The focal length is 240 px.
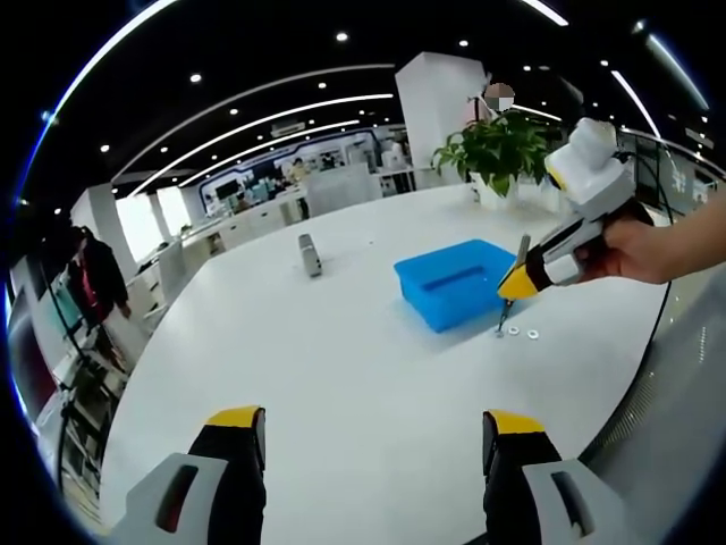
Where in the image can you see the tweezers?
[499,317]

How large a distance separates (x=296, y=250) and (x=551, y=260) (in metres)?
0.662

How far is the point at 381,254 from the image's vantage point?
53.2cm

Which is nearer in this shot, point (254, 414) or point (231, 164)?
point (254, 414)

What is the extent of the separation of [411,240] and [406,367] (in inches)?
15.23

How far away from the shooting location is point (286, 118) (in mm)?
4049

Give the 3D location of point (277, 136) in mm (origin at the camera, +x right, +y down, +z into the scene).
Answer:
(-2293, -3655, 4355)

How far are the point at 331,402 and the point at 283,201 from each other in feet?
8.945

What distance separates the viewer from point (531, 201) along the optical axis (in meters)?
0.747

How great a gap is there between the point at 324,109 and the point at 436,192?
5.023 meters

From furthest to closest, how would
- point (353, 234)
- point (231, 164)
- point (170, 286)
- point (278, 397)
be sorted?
1. point (231, 164)
2. point (170, 286)
3. point (353, 234)
4. point (278, 397)

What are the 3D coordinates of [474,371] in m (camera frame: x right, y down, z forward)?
(0.106, 0.083, 0.233)

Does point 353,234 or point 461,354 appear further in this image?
point 353,234

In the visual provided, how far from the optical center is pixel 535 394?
0.610 feet

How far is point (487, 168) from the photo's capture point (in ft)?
1.924

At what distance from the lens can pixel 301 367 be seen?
11.43 inches

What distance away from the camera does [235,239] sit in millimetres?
2356

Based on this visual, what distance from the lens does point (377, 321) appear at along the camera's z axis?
339 mm
